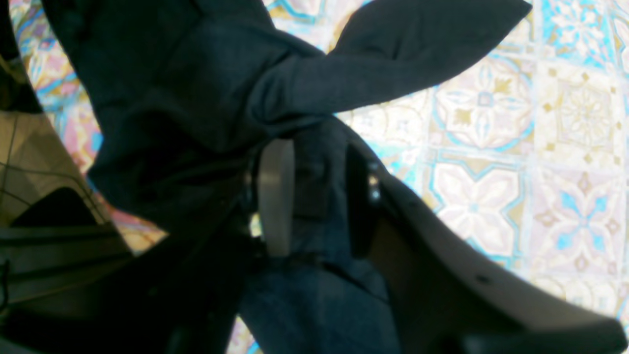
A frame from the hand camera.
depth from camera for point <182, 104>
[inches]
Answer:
7.2
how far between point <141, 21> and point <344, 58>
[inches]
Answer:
6.3
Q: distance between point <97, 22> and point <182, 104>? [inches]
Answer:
4.1
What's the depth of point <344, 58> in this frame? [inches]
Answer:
7.5
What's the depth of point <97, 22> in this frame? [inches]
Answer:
8.0
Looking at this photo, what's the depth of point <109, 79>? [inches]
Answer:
7.7
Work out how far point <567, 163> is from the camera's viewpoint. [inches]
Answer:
8.4
